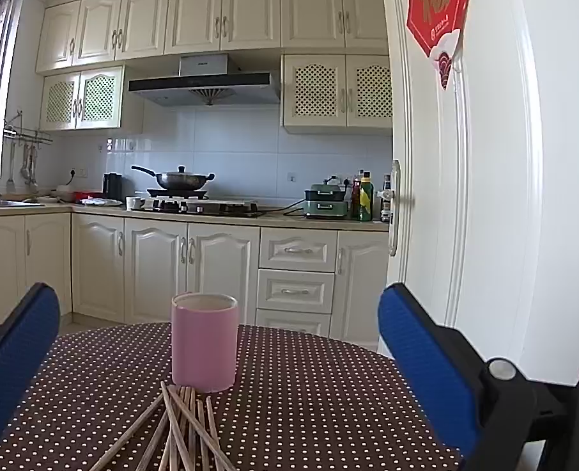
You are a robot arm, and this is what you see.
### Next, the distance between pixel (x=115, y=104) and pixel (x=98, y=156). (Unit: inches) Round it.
~16in

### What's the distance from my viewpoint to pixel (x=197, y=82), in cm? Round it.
Roughly 177cm from the viewpoint.

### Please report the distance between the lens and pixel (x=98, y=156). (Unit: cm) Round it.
It's about 212cm away.

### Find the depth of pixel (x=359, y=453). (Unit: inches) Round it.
Approximately 12in.

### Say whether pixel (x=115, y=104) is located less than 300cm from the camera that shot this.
yes

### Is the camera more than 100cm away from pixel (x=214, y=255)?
yes

